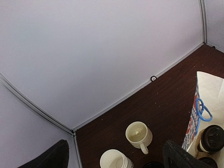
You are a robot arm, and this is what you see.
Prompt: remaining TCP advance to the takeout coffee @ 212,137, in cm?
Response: 10.2 centimeters

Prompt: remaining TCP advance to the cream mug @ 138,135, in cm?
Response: 29.6 centimeters

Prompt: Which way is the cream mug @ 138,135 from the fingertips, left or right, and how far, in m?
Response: 0.101 meters right

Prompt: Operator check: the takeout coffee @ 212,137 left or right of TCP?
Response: right

